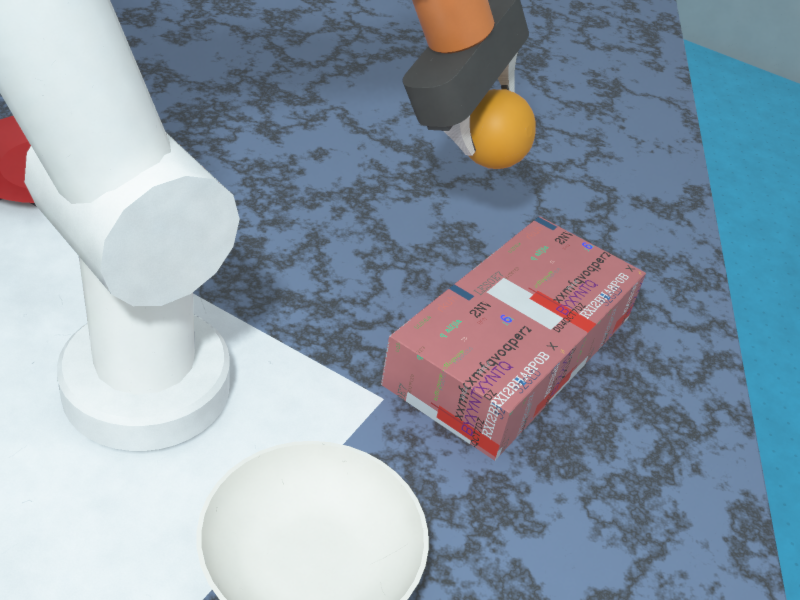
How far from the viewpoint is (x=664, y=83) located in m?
1.184

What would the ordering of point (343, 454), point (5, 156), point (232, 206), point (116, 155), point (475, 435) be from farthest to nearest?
point (5, 156), point (475, 435), point (343, 454), point (232, 206), point (116, 155)

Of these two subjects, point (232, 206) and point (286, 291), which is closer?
point (232, 206)

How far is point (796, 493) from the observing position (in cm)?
171.0

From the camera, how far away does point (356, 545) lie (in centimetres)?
60.7

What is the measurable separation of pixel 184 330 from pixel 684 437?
1.297ft

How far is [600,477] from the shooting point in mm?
683

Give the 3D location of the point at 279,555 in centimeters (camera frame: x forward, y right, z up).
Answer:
(59.4, -7.8, -16.6)

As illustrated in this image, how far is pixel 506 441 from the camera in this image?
680 mm

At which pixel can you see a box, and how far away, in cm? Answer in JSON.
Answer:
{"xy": [510, 334], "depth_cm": 70.5}

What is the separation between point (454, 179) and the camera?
955 millimetres

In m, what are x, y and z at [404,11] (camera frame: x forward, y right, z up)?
(1.245, 0.006, 0.393)

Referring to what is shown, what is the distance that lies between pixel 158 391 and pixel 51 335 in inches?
5.24

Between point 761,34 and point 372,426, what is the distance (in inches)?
110.69

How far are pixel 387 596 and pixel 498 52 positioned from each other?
42.2 centimetres

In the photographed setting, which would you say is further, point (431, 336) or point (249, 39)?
point (249, 39)

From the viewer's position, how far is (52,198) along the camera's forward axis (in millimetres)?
549

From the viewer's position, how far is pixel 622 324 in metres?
0.817
